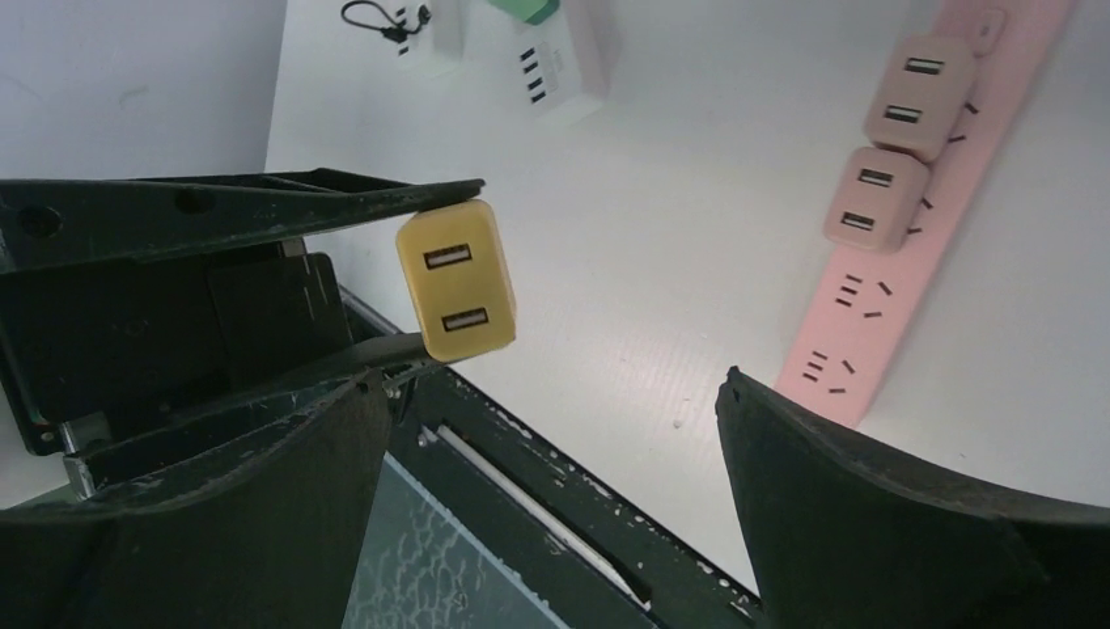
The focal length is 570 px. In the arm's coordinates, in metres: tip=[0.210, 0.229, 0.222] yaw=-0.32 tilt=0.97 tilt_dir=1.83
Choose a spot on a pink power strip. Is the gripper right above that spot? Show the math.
Pink power strip: pixel (872, 285)
Spot straight below the gripper: (795, 306)
Gap right in the picture ≈ 0.043 m
Gap up in the picture ≈ 0.016 m
Picture right, in the arm's axes = (cos(yaw), sin(yaw)) = (cos(-0.32), sin(-0.32)) = (0.949, -0.315)
Picture up, in the arm's axes = (-sin(yaw), cos(yaw)) = (0.315, 0.949)
Move = gap right × picture right + gap up × picture up = 0.043 × (0.949, -0.315) + 0.016 × (0.315, 0.949) = (0.046, 0.002) m
Target = tip + move = (0.210, 0.229) + (0.046, 0.002) = (0.256, 0.231) m
Distance to move = √(0.046² + 0.002²) = 0.046 m
Lined up (within 0.02 m)? 0.046 ≥ 0.02, so no
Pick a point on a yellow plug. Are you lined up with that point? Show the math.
Yellow plug: pixel (449, 241)
Spot straight below the gripper: (795, 306)
Gap right in the picture ≈ -0.025 m
Gap up in the picture ≈ 0.036 m
Picture right, in the arm's axes = (cos(yaw), sin(yaw)) = (cos(-0.32), sin(-0.32)) = (0.949, -0.315)
Picture up, in the arm's axes = (-sin(yaw), cos(yaw)) = (0.315, 0.949)
Move = gap right × picture right + gap up × picture up = -0.025 × (0.949, -0.315) + 0.036 × (0.315, 0.949) = (-0.012, 0.042) m
Target = tip + move = (0.210, 0.229) + (-0.012, 0.042) = (0.198, 0.271) m
Distance to move = √((-0.012)² + 0.042²) = 0.044 m
Lined up (within 0.02 m)? 0.044 ≥ 0.02, so no
